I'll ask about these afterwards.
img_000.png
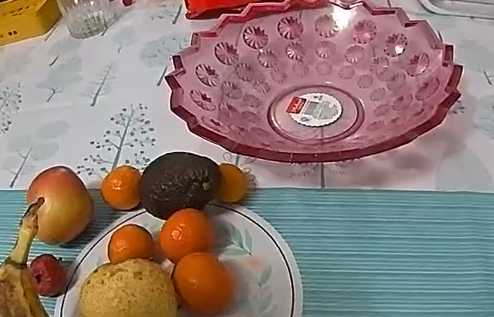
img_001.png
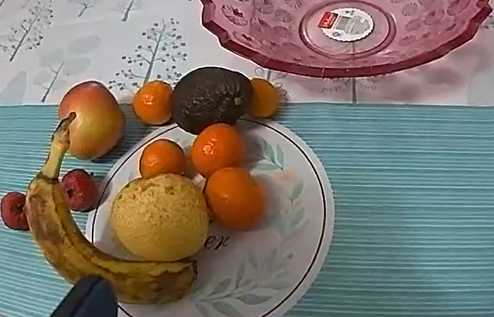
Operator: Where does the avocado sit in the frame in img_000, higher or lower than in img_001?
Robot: lower
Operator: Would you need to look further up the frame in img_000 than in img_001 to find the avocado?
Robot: no
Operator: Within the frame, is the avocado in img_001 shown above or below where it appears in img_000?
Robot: above
